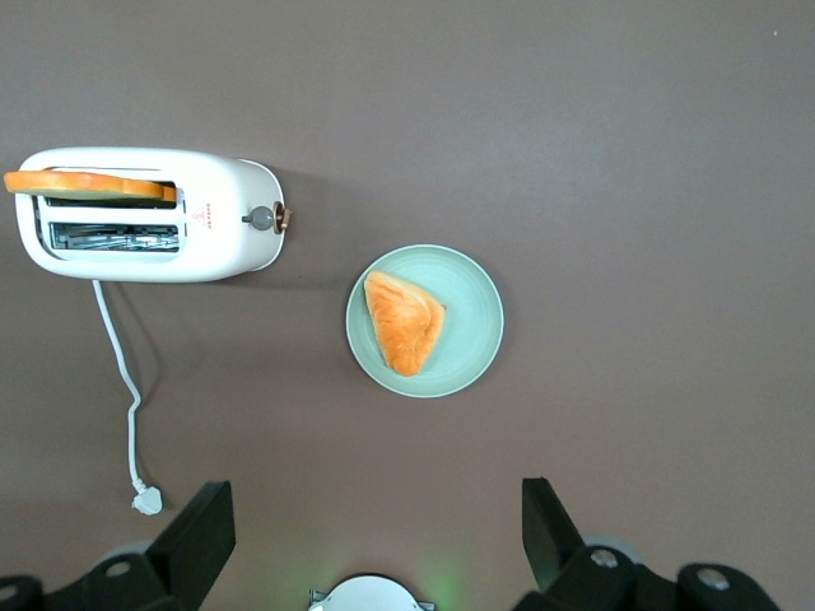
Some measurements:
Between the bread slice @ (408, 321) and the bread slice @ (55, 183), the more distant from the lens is the bread slice @ (408, 321).
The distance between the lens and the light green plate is 63.4 cm.
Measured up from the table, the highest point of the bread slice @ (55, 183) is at 22.8 cm.
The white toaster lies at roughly 46.7 cm from the camera.
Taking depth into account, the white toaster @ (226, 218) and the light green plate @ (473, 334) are 32.8 cm apart.
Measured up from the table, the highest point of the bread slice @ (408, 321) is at 4.8 cm.
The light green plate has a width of 19.9 cm.
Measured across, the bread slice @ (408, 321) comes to 9.4 cm.
